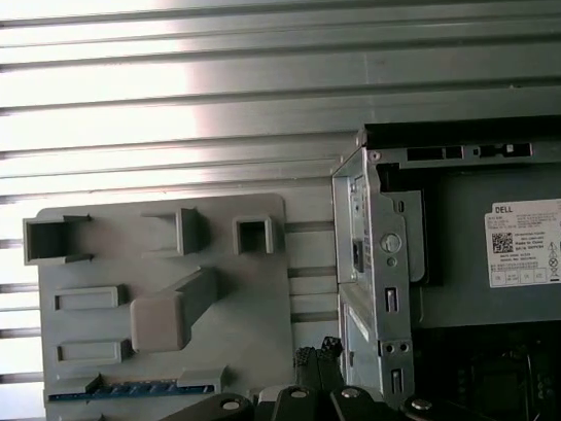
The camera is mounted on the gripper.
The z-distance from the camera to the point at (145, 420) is 35.5 centimetres.
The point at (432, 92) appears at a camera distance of 36.0 centimetres.
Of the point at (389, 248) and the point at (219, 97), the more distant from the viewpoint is the point at (219, 97).
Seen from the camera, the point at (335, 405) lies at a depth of 10.9 centimetres.
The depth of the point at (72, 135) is 36.9 centimetres.
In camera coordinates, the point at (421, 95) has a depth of 36.0 centimetres.
